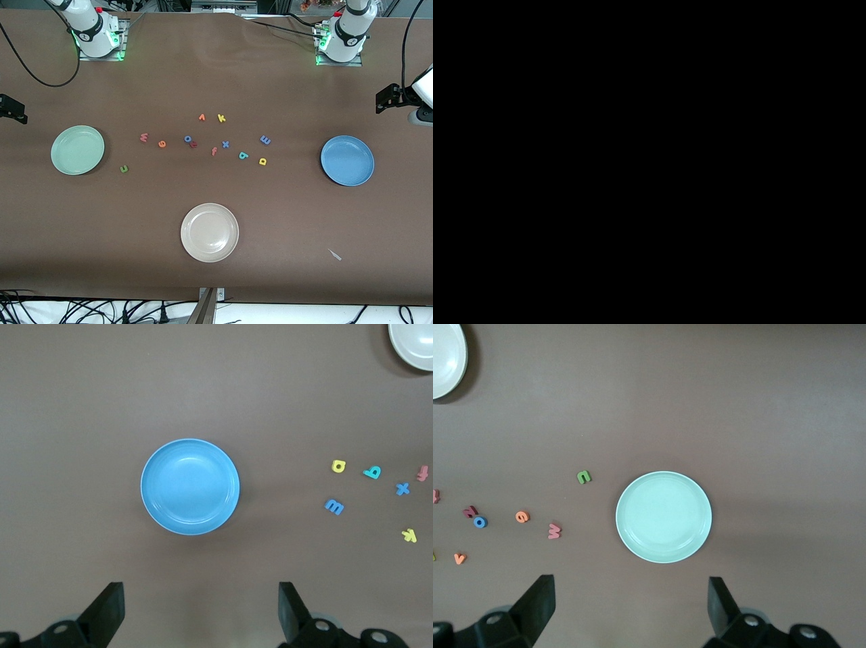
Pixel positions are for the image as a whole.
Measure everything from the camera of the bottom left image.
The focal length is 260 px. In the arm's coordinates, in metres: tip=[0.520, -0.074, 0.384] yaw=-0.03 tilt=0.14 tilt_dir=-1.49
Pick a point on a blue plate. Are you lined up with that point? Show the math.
Blue plate: at (190, 487)
Spot straight below the gripper: (210, 477)
Error right in the picture ≈ -0.042 m
Error up in the picture ≈ -0.021 m
Picture right, in the arm's axes = (cos(yaw), sin(yaw)) = (cos(-0.03), sin(-0.03)) = (1.000, -0.030)
Picture up, in the arm's axes = (-sin(yaw), cos(yaw)) = (0.030, 1.000)
Move = error right × picture right + error up × picture up = -0.042 × (1.000, -0.030) + (-0.021) × (0.030, 1.000) = (-0.043, -0.020) m
Target = tip + move = (0.520, -0.074) + (-0.043, -0.020) = (0.477, -0.094) m
Length of the move = √((-0.043)² + (-0.020)²) = 0.047 m
Lined up (within 0.02 m)? 0.047 ≥ 0.02, so no
